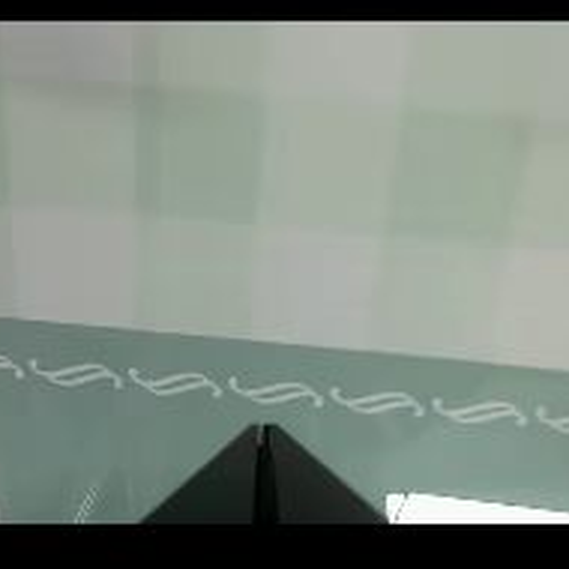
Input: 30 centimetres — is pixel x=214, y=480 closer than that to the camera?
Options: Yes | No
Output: Yes
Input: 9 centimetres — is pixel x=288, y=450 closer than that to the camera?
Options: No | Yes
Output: No
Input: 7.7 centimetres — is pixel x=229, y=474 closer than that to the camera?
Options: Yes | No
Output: No
